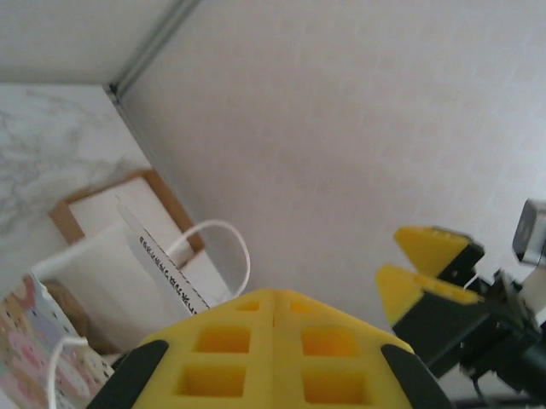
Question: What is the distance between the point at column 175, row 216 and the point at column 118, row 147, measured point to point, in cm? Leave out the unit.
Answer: 19.7

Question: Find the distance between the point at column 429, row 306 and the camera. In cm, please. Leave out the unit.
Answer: 20.8

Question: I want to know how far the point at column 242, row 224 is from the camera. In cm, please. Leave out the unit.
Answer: 79.9

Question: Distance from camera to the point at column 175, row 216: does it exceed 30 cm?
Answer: yes

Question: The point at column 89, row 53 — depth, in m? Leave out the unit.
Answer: 0.683

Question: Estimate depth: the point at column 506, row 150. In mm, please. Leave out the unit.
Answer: 532

